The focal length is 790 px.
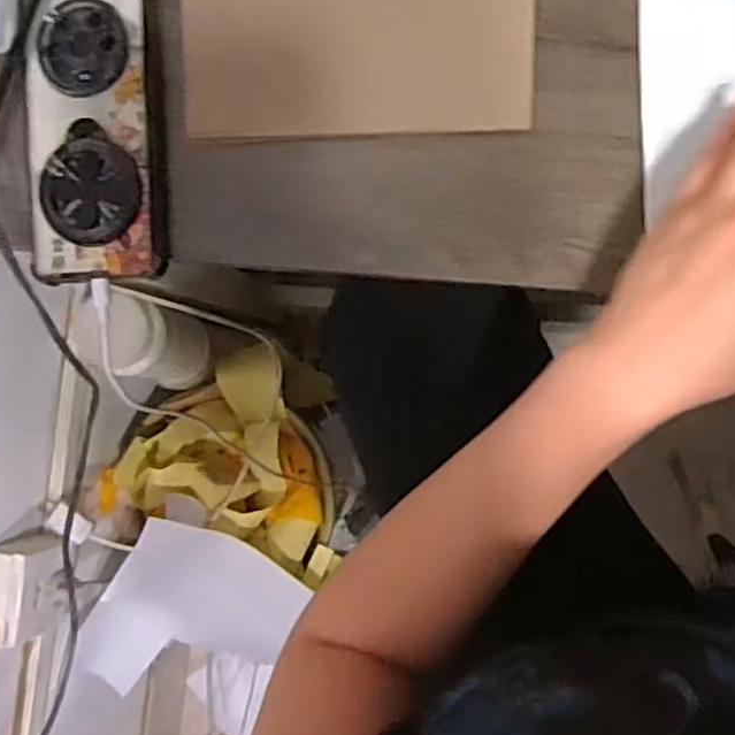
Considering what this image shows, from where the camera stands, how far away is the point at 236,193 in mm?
439

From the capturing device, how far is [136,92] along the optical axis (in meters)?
0.455

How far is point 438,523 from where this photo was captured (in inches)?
15.89

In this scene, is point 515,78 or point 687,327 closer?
point 687,327

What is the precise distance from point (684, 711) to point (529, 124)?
0.293 m

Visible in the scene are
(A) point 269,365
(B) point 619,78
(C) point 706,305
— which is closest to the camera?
(C) point 706,305

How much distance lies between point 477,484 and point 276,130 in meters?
0.220

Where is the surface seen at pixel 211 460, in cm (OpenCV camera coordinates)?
(-17.4, 10.5, 89.1)

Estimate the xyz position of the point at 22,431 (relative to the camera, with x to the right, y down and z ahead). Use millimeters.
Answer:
(-316, 60, 742)

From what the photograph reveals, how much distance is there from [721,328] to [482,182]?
15.6cm

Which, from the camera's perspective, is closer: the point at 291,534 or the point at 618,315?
the point at 618,315

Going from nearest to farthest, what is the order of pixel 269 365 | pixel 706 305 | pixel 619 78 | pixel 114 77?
pixel 706 305 → pixel 619 78 → pixel 114 77 → pixel 269 365

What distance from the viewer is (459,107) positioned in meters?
0.429

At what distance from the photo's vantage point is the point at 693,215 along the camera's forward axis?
0.350 m

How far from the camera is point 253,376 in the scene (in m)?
0.889

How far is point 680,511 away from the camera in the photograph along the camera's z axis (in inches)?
41.77

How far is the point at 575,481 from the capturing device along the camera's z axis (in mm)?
373

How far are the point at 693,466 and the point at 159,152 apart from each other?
0.852 m

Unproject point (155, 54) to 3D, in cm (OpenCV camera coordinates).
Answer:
(-11.7, -17.4, 45.9)

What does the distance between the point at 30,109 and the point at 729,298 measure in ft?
1.278

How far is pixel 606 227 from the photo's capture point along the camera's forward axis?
413 millimetres

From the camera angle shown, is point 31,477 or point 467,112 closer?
point 467,112

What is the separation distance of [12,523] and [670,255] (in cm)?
65.1
